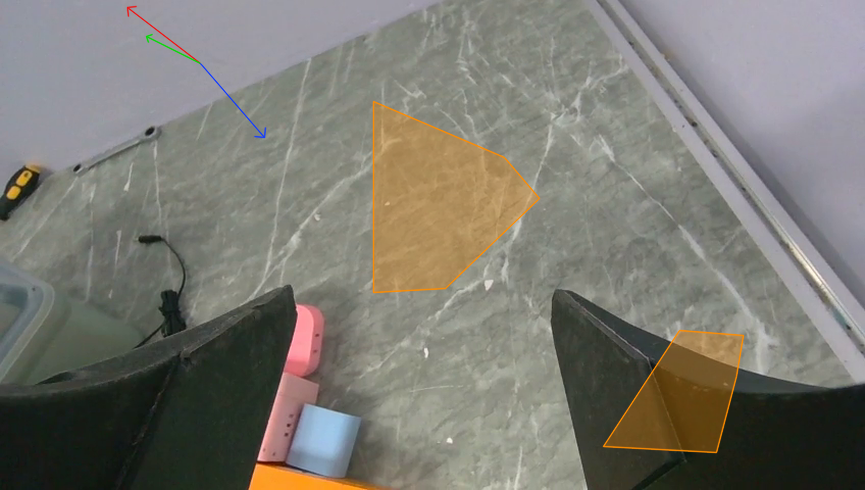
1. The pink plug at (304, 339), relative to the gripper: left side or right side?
Confirmed: left.
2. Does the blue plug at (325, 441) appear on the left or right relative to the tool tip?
Left, no doubt.
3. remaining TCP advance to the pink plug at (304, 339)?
Around 3.2 in forward.
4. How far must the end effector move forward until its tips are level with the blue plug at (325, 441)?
0.5 in along the approach axis.
